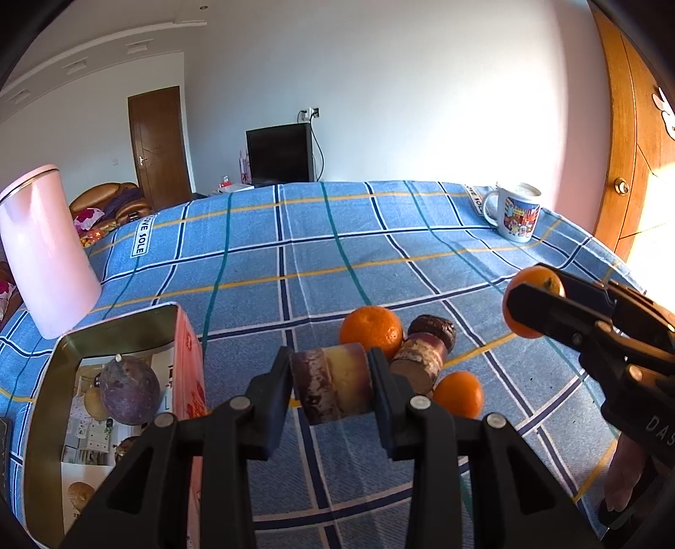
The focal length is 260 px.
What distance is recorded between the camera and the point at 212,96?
2218 millimetres

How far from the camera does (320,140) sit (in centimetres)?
153.3

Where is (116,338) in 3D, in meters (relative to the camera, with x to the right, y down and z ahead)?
(-0.192, 0.044, 0.170)

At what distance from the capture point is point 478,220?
1.380 feet

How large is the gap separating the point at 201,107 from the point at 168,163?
3.868 ft

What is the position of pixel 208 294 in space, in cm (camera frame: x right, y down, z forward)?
(-13.3, 0.6, 26.1)

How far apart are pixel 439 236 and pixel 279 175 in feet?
5.320

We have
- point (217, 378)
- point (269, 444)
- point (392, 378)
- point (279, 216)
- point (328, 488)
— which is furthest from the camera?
point (279, 216)

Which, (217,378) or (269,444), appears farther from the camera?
(217,378)

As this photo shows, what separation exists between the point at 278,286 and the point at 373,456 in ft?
0.630

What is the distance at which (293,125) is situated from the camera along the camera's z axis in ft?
4.548

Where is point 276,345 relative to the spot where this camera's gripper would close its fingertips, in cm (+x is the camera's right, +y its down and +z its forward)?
(-4.4, 1.1, 7.3)

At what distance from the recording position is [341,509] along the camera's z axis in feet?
0.329

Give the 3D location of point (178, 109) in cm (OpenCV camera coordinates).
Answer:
(-242.6, -287.0, 283.0)

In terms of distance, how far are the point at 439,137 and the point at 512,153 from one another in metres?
0.370

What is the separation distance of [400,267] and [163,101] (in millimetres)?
4560

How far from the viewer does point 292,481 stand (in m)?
0.115

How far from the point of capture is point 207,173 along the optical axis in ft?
10.157

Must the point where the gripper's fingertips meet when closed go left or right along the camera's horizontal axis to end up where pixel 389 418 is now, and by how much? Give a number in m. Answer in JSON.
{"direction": "right", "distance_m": 0.019}

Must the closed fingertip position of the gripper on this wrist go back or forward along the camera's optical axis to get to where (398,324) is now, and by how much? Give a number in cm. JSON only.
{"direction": "forward", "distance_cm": 5.0}

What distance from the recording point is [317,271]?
0.972 ft

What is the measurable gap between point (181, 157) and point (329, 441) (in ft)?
15.034

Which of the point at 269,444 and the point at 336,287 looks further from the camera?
the point at 336,287

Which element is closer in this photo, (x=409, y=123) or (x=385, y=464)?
(x=385, y=464)

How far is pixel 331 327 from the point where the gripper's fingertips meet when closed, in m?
0.089

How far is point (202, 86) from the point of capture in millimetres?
2280

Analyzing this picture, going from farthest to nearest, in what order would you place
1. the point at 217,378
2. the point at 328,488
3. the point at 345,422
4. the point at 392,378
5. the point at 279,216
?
the point at 279,216 > the point at 217,378 > the point at 345,422 > the point at 328,488 > the point at 392,378
